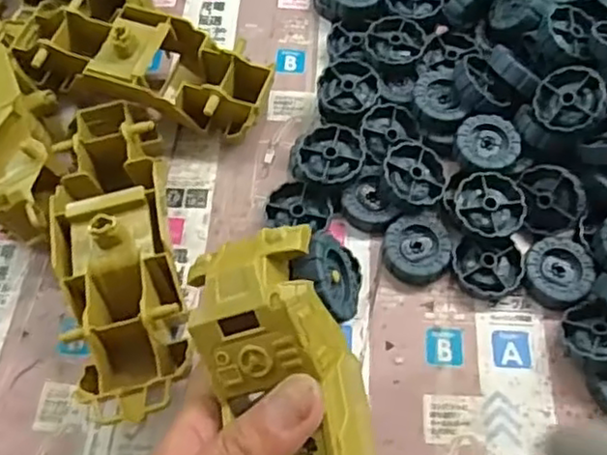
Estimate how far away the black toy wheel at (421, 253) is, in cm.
38.2
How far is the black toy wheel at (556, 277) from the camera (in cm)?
37.3
